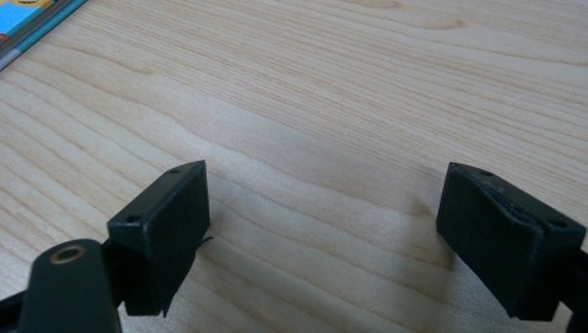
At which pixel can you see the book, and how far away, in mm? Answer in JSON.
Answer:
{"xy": [28, 21], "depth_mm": 142}

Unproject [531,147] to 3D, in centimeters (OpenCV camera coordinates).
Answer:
(9.3, -0.7, 11.7)

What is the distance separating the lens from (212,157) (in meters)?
0.116

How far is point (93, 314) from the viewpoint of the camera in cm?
4.6

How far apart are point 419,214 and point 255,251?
0.190 ft

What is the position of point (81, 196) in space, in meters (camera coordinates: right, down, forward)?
(-0.077, 0.011, 0.109)

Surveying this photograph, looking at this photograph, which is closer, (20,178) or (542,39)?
(20,178)

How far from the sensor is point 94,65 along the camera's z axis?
139 mm

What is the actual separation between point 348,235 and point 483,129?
7.2 centimetres

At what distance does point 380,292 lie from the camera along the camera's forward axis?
0.307 ft

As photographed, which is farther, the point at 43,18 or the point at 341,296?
the point at 43,18

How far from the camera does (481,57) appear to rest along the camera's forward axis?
0.140 metres

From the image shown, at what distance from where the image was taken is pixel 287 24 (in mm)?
151

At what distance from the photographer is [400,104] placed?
0.417ft

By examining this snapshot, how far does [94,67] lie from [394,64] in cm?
13.8

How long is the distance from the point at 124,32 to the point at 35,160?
74mm

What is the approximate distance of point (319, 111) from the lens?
126 millimetres

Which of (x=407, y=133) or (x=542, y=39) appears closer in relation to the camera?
(x=407, y=133)
